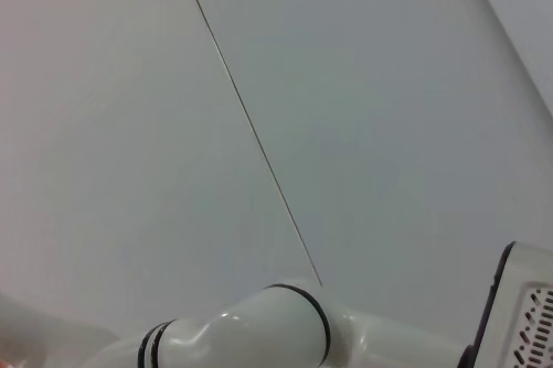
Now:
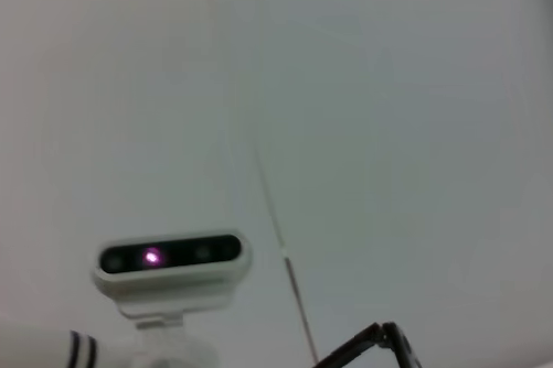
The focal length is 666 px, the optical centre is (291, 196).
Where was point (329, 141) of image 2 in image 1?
[391, 272]
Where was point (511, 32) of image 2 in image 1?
[534, 159]
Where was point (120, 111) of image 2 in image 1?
[207, 268]
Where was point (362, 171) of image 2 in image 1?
[426, 296]
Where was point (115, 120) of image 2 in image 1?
[203, 276]
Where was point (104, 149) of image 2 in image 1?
[195, 302]
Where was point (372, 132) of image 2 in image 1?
[429, 260]
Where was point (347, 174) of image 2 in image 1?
[413, 300]
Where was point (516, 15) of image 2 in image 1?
[535, 145]
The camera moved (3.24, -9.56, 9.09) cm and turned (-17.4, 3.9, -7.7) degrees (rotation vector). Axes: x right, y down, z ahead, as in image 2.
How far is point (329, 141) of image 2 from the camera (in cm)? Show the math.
Same point in image 1: (391, 272)
Lens distortion: small
With the camera's turn undone = (391, 272) rotated by (17.4, -3.9, 7.7) degrees = (348, 78)
Shift in y = 78 - 141 = -63 px
Pixels from centre = 78 - 196 = -118 px
Depth = (focal length * move down - pixels from centre * move ahead) / shift = (666 * (-9.56) - (-118) * 9.09) / (-63) = (-6366.96 - (-1072.62)) / (-63) = -5294.34 / (-63) = 84.0 cm
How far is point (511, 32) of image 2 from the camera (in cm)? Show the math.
Same point in image 1: (534, 159)
Lens distortion: small
With the camera's turn undone = (534, 159) rotated by (17.4, -3.9, 7.7) degrees = (513, -18)
Shift in y = -18 - 32 = -50 px
Pixels from centre = -18 - 196 = -214 px
Depth = (focal length * move down - pixels from centre * move ahead) / shift = (666 * (-9.56) - (-214) * 9.09) / (-50) = (-6366.96 - (-1945.26)) / (-50) = -4421.7 / (-50) = 88.4 cm
